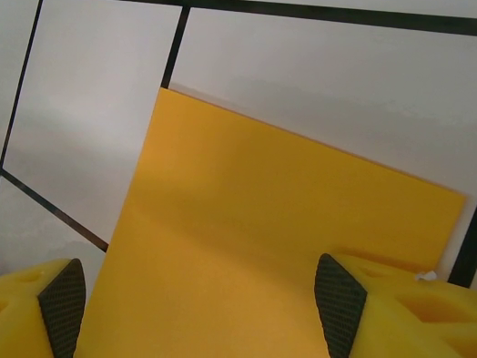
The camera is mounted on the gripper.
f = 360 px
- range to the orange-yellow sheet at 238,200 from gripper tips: 2.8cm
